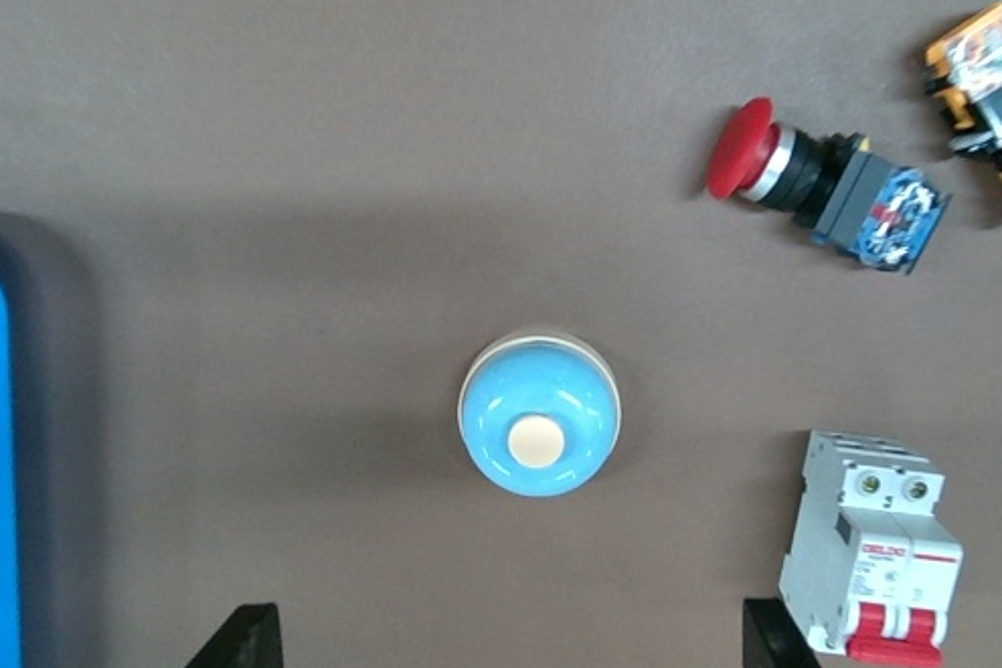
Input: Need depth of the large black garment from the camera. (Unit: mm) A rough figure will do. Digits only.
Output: not visible
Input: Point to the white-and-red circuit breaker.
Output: (873,551)
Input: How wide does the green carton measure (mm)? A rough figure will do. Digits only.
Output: green carton not found
